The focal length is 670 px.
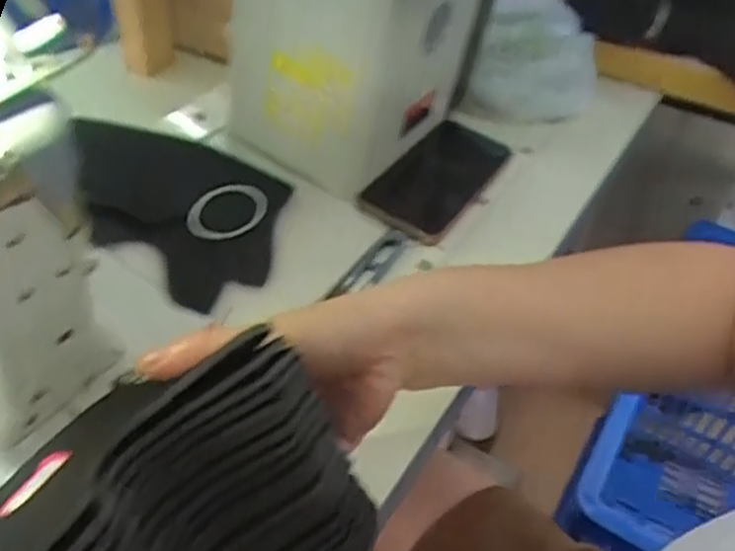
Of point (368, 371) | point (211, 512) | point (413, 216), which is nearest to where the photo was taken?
point (211, 512)

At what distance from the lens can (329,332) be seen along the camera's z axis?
0.306m

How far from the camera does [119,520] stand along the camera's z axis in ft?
0.730

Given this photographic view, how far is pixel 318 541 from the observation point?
0.263 m

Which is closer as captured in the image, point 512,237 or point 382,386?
point 382,386

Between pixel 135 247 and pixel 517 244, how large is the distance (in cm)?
37.8

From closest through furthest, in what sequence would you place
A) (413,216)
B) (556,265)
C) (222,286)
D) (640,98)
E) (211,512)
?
(211,512) < (556,265) < (222,286) < (413,216) < (640,98)

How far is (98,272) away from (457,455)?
0.745 meters

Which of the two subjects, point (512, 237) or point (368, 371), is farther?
point (512, 237)

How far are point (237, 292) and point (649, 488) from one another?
0.805 m

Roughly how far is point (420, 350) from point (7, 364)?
0.641 ft

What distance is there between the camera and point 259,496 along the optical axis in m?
0.260

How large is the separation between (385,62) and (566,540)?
0.378 meters

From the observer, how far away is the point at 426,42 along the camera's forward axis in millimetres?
530

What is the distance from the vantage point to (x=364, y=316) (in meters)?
0.305

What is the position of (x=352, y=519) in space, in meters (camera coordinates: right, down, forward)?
(-0.006, 0.098, 0.269)

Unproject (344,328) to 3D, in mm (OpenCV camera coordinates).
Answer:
(-11, 24, 306)

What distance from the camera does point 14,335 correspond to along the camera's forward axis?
0.311 m

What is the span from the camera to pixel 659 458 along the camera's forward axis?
1036 mm

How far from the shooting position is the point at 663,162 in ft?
2.653

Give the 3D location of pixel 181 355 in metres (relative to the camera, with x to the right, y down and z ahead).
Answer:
(-0.080, 0.034, 0.289)

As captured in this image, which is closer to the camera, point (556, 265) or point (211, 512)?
point (211, 512)

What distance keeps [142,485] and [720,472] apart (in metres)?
0.987
